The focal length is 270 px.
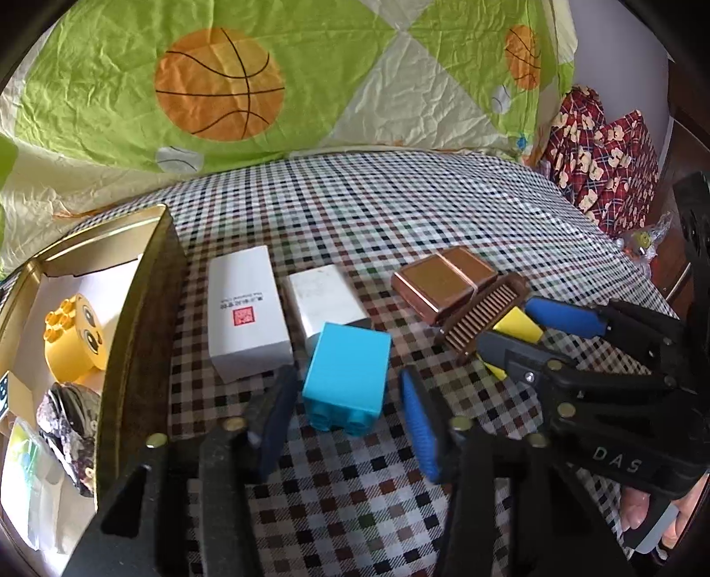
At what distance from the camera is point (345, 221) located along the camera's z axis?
0.24 metres

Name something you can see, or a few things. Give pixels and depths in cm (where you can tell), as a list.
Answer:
- yellow cube [517,322]: 13.2 cm
- blue toy brick [346,377]: 10.2 cm
- yellow round brick [76,337]
- gold tin tray [133,311]: 10.1 cm

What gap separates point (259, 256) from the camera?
0.520ft

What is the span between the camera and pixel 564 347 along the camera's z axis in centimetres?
15.4

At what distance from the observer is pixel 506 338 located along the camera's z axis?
4.41 inches

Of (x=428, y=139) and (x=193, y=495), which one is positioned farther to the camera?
(x=428, y=139)

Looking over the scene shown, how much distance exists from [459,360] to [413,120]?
0.38 metres

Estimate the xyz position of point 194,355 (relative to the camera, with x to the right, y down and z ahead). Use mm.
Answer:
(-90, 30, 139)

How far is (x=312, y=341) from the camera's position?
13.3cm

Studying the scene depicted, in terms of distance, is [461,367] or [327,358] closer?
[327,358]

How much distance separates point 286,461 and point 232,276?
10.4 cm

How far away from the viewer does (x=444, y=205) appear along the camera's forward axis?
0.28m

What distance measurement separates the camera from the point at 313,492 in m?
0.10

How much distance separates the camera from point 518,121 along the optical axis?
0.39 metres

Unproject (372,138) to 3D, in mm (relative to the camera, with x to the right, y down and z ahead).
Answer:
(37, -247, 353)

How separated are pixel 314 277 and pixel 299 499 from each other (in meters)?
0.12

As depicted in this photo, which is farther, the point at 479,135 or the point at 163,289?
the point at 479,135

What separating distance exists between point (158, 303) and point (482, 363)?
195mm
